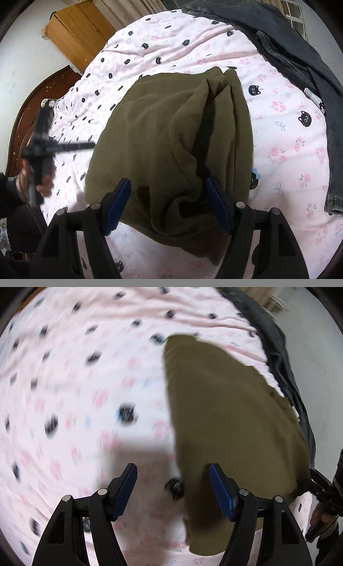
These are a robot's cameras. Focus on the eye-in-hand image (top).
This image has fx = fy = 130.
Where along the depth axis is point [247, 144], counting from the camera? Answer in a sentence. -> The depth of point [247, 144] is 15.4 centimetres.
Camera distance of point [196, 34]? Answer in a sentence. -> The depth of point [196, 34] is 33.8 centimetres.
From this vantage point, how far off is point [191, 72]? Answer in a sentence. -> Relative to the camera, point [191, 72] sits at a depth of 32.7 centimetres.
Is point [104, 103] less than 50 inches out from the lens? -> Yep.
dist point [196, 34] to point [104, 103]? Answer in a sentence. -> The distance of point [196, 34] from point [104, 103] is about 49.2 centimetres.
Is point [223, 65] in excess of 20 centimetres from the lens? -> Yep.
